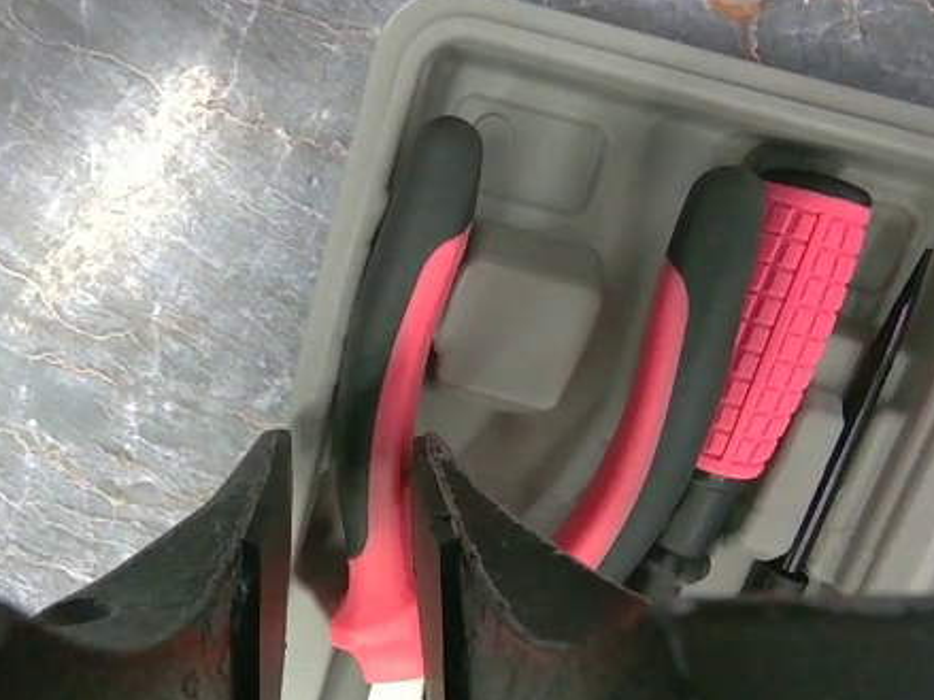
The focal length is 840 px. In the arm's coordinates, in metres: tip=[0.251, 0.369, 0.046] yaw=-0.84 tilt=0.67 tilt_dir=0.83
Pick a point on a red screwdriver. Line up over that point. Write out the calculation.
Red screwdriver: pixel (771, 296)
Where the gripper would land: (350, 452)
Offset right in the image ≈ 0.073 m
Offset up in the image ≈ 0.027 m
Image right, in the arm's axes = (cos(yaw), sin(yaw)) = (cos(-0.84), sin(-0.84)) = (0.667, -0.745)
Image up, in the arm's axes = (-sin(yaw), cos(yaw)) = (0.745, 0.667)
Move = offset right × image right + offset up × image up = 0.073 × (0.667, -0.745) + 0.027 × (0.745, 0.667) = (0.069, -0.036) m
Goal = tip + move = (0.251, 0.369) + (0.069, -0.036) = (0.320, 0.333) m
Distance to move = √(0.069² + (-0.036)²) = 0.078 m
Already lined up (within 0.02 m)? 0.078 ≥ 0.02, so no
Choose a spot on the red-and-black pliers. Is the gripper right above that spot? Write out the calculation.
Red-and-black pliers: pixel (409, 288)
Where the gripper would land: (350, 452)
Offset right in the image ≈ 0.010 m
Offset up in the image ≈ 0.030 m
Image right, in the arm's axes = (cos(yaw), sin(yaw)) = (cos(-0.84), sin(-0.84)) = (0.667, -0.745)
Image up, in the arm's axes = (-sin(yaw), cos(yaw)) = (0.745, 0.667)
Move = offset right × image right + offset up × image up = 0.010 × (0.667, -0.745) + 0.030 × (0.745, 0.667) = (0.029, 0.013) m
Goal = tip + move = (0.251, 0.369) + (0.029, 0.013) = (0.280, 0.382) m
Distance to move = √(0.029² + 0.013²) = 0.032 m
Lined up (within 0.02 m)? 0.032 ≥ 0.02, so no
